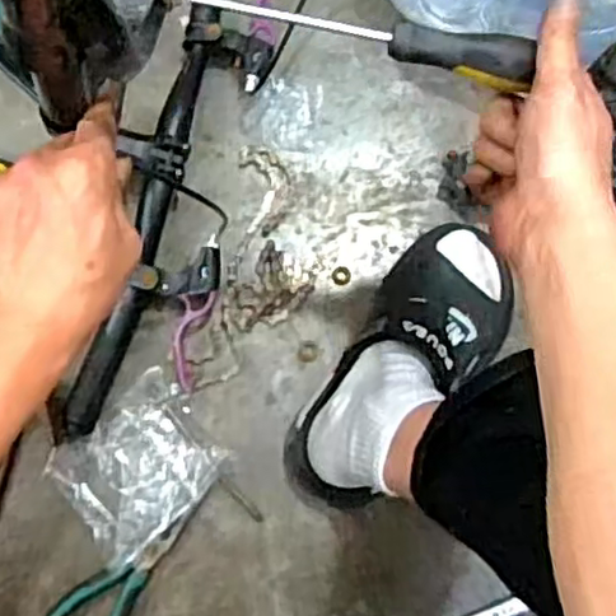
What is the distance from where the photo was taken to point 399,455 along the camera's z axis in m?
0.638

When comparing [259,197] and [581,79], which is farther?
[259,197]

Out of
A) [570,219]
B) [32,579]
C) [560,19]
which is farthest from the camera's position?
[32,579]

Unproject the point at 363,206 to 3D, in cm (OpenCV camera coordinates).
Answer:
(5.4, -10.3, 82.2)

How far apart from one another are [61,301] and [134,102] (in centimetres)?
50.0

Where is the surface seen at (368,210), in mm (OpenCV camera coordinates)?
(59, -99, 821)

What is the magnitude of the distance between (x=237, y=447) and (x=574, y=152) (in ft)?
1.526

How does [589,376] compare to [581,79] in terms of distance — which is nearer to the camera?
[589,376]

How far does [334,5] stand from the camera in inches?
33.52

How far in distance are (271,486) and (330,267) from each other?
20.8cm

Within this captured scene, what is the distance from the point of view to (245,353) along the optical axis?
0.789 m

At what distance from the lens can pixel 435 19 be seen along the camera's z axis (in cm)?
80.9

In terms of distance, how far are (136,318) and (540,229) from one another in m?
0.464

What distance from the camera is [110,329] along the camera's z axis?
759 mm

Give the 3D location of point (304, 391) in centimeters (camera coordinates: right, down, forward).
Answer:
(-0.4, 7.3, 79.3)

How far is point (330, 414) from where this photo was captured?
2.330ft

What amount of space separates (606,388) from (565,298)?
4.9cm

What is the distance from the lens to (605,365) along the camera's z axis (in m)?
0.361

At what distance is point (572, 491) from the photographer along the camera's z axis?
34.1cm

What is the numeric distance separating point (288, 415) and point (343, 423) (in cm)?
11.3

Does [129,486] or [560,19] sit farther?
[129,486]

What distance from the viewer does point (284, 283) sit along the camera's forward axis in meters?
0.795

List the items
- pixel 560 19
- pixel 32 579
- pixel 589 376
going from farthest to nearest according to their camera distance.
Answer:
pixel 32 579, pixel 560 19, pixel 589 376
